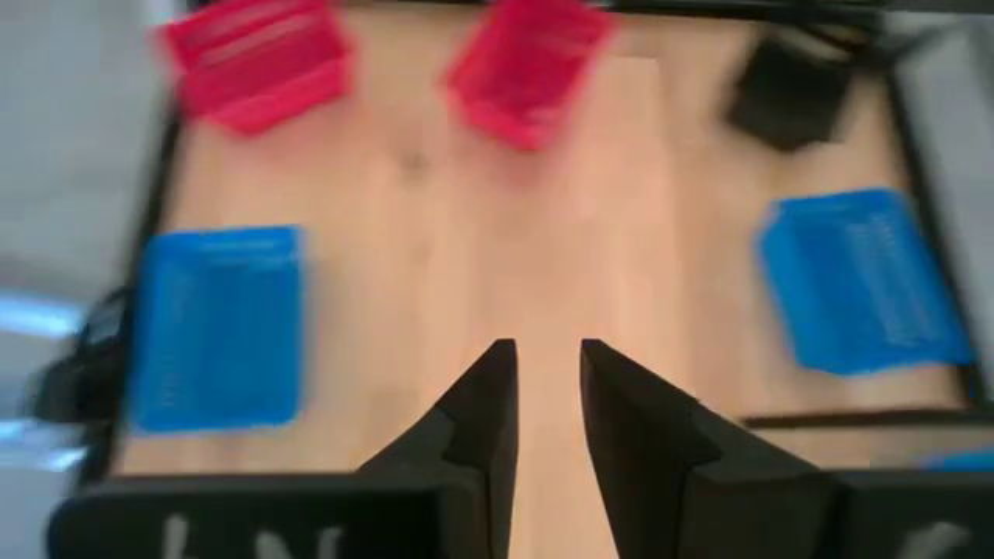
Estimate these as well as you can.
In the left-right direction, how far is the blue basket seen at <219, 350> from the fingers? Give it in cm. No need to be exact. left: 25cm
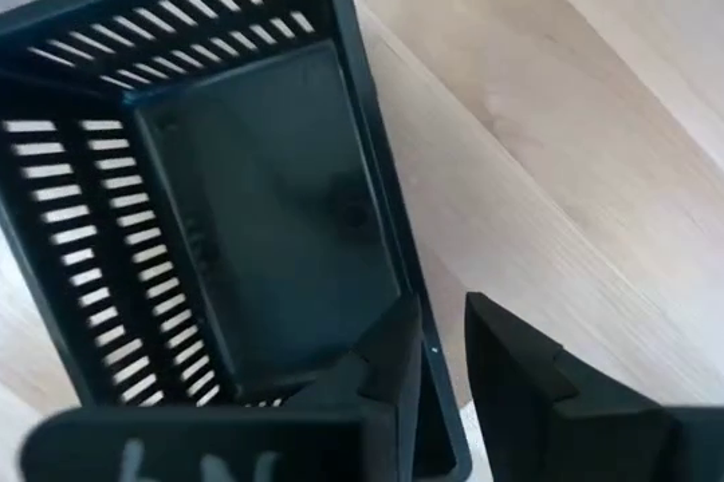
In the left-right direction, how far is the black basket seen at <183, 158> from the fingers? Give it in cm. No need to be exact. left: 10cm
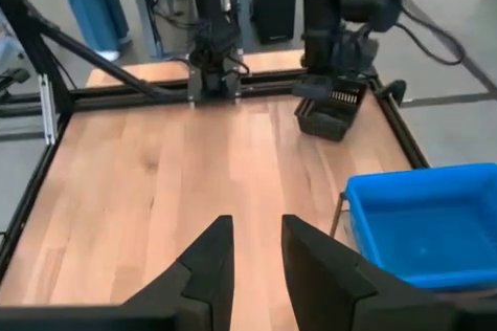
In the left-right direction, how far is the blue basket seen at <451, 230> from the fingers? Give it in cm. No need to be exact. right: 22cm
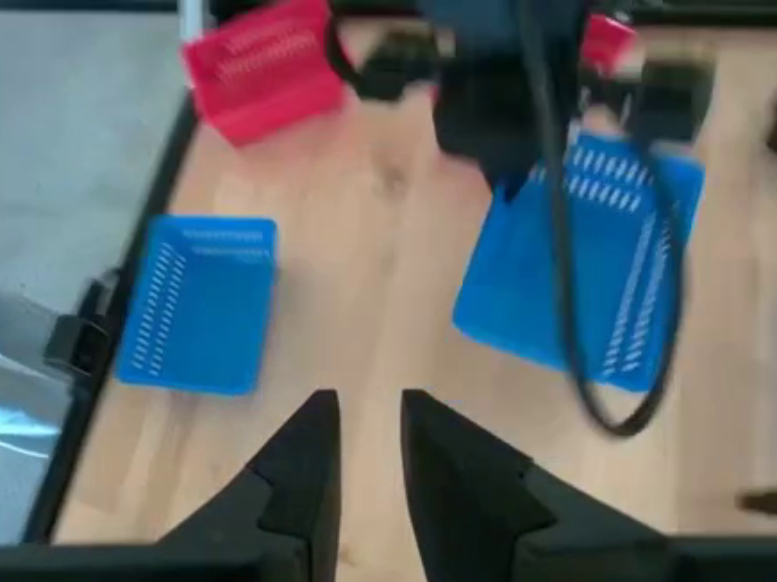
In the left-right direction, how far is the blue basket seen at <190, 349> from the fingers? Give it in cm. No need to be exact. left: 13cm
